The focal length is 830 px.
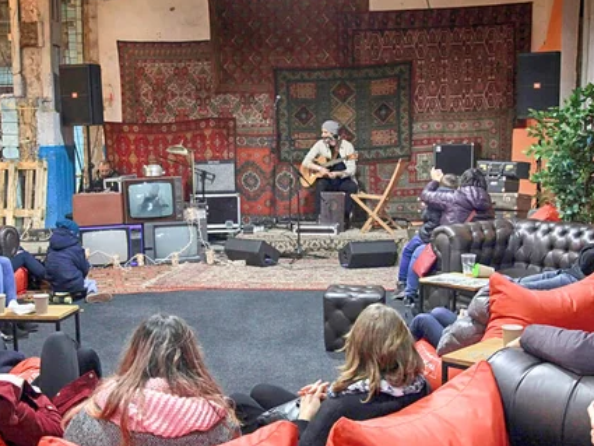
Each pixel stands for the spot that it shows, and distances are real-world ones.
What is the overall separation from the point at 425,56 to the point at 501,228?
16.7 feet

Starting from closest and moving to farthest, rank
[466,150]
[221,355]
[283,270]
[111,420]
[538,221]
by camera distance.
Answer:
[111,420] < [221,355] < [538,221] < [283,270] < [466,150]

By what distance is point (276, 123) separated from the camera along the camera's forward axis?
1155cm

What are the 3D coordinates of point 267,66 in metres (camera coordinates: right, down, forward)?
(-0.40, -2.15, 11.42)

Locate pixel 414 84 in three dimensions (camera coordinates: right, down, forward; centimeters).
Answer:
(160, -189, 1135)

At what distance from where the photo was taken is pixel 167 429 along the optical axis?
2.13m

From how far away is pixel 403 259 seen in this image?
24.3 feet

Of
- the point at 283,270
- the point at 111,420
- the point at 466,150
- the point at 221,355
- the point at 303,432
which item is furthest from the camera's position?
the point at 466,150

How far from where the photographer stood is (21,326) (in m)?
6.45

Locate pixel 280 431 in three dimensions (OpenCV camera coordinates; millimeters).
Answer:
(-39, 485, 1927)

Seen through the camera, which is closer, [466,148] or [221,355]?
[221,355]

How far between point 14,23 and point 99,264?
3307 millimetres

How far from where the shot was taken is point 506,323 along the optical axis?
3742 mm

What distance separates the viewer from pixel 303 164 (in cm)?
1086

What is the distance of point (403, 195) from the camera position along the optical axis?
11.5 metres

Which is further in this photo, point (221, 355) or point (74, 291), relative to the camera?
point (74, 291)

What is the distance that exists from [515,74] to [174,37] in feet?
15.4

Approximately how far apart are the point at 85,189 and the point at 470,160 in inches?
200

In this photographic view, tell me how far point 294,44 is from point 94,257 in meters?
4.18

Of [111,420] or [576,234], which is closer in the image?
[111,420]

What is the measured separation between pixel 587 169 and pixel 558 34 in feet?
13.7

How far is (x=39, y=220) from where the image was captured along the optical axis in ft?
35.1

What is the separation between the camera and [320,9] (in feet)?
37.3
